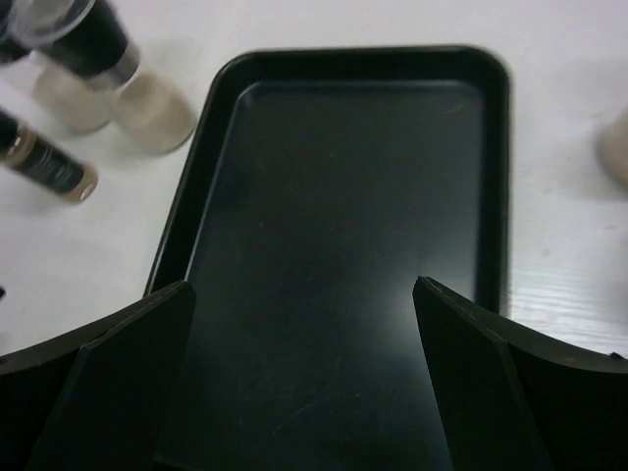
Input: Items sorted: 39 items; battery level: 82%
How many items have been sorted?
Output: 39 items
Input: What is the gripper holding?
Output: Nothing
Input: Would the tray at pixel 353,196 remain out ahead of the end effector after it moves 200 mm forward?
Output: No
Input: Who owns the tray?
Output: I can't tell who owns it from the photo.
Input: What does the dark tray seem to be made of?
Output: Dark plastic or coated metal
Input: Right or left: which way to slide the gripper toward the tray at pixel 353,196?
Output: Right
